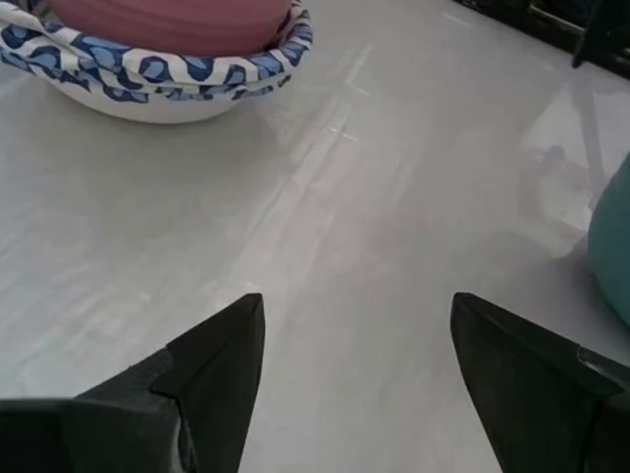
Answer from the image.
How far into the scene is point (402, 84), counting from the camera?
38.5 cm
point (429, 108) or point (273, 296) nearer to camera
point (273, 296)
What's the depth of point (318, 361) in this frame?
18.3 cm
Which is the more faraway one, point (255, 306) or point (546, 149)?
point (546, 149)
